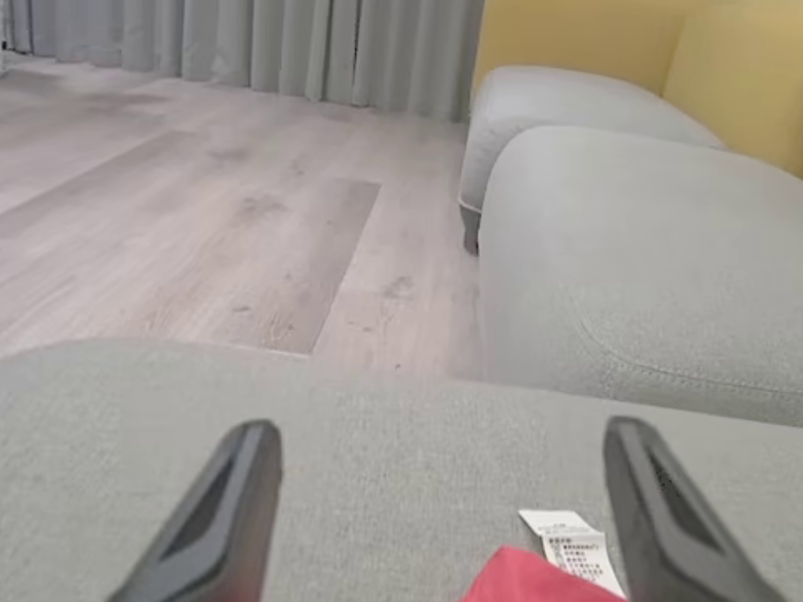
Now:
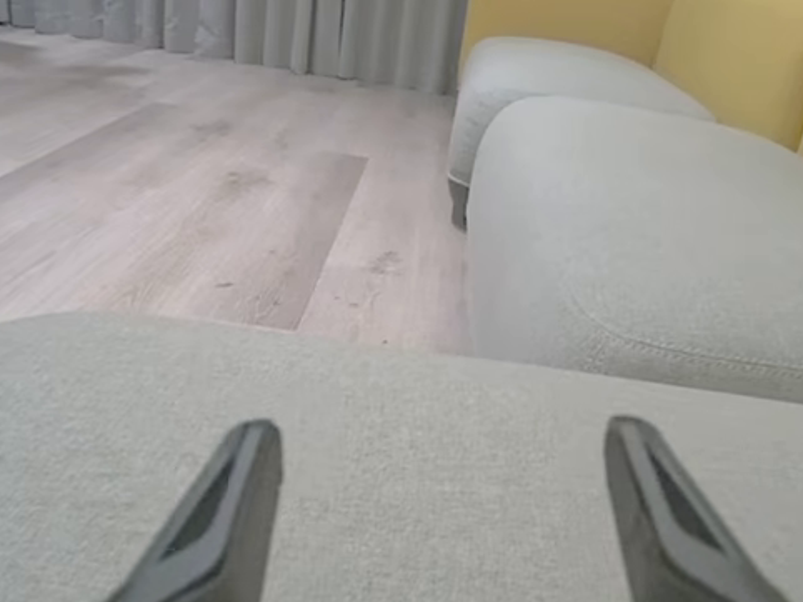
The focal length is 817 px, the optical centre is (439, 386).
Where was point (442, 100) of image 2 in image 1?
[454, 128]
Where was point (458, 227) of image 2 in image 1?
[470, 253]
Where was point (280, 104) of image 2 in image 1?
[295, 131]
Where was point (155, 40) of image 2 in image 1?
[173, 69]
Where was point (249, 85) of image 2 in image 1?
[264, 113]
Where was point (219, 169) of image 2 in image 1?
[235, 195]
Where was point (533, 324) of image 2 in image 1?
[544, 349]
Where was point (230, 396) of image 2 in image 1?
[254, 419]
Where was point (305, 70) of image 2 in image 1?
[320, 98]
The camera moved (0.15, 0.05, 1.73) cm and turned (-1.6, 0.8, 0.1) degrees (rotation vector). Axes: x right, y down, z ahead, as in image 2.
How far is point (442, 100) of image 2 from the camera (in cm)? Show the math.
In image 1: (454, 128)
Lens distortion: small
With the camera's turn undone = (454, 128) rotated by (1.6, -0.8, -0.1) degrees = (442, 103)
Parallax in y = 103 - 100 = 3 px, too small to triangulate
Depth by eye ≈ 340.7 cm
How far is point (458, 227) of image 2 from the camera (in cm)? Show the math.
In image 1: (470, 253)
Lens distortion: small
With the camera's turn undone = (470, 253) rotated by (1.6, -0.8, -0.1) degrees = (458, 229)
Parallax in y = 229 - 227 = 2 px, too small to triangulate
Depth by eye ≈ 188.3 cm
